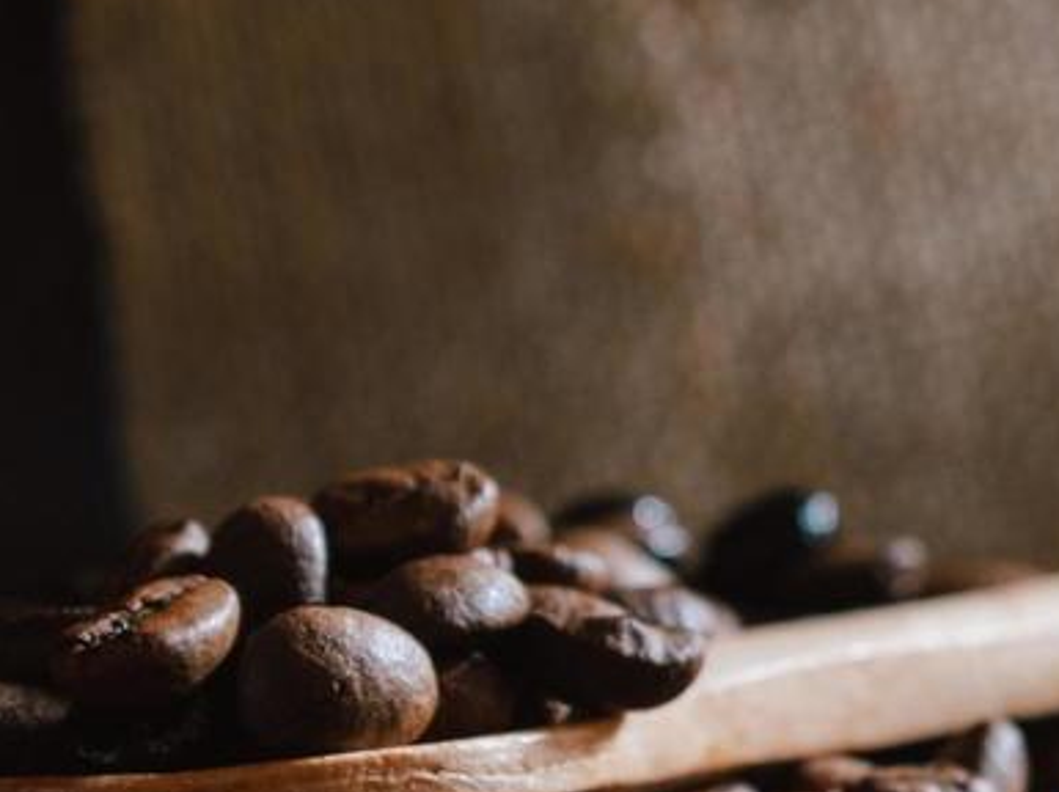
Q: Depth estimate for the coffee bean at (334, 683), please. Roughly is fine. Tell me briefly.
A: 23 cm.
